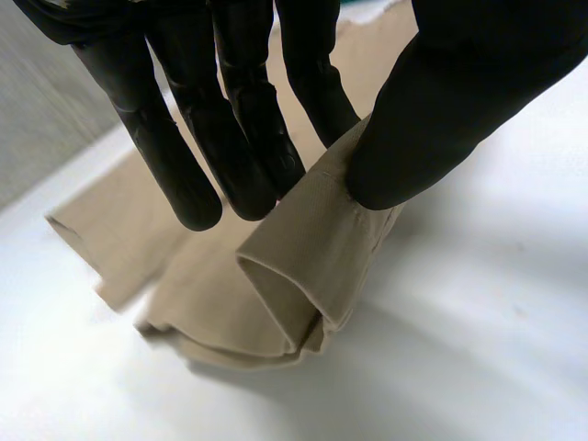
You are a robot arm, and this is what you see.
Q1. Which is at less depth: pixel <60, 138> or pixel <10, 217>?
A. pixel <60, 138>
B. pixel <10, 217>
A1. B

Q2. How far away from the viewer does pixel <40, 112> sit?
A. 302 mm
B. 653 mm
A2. B

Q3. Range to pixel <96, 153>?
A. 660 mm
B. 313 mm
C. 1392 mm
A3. A

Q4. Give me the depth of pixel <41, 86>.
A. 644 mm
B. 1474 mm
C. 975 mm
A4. A

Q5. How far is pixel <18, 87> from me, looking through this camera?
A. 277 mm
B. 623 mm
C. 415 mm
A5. B

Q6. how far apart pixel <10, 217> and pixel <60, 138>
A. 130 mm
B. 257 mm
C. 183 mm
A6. C

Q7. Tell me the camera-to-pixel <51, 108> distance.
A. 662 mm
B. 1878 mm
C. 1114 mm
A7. A

